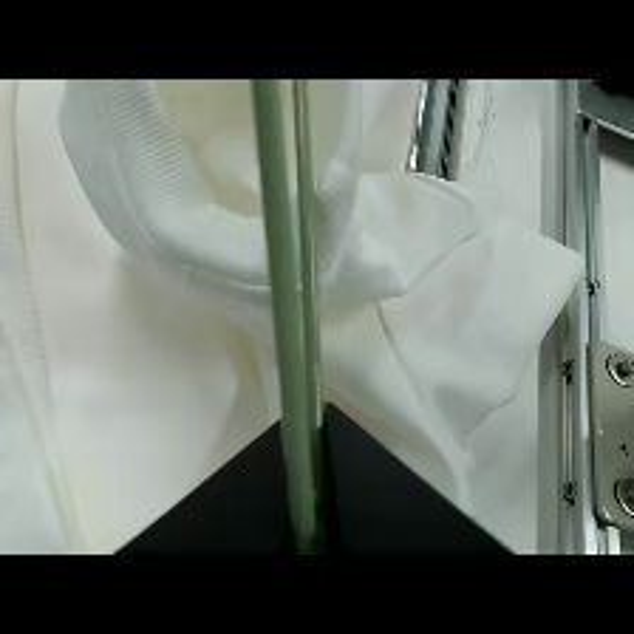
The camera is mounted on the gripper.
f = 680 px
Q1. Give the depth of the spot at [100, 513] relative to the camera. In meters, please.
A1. Approximately 0.252 m

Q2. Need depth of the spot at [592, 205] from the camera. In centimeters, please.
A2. Approximately 42.3 cm

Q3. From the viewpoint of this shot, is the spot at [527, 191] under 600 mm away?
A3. Yes

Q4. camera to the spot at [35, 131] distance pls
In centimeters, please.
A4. Approximately 31.6 cm

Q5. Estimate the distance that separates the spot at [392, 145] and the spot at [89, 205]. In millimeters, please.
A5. Approximately 182 mm

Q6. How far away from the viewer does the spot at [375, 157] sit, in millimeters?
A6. Approximately 389 mm

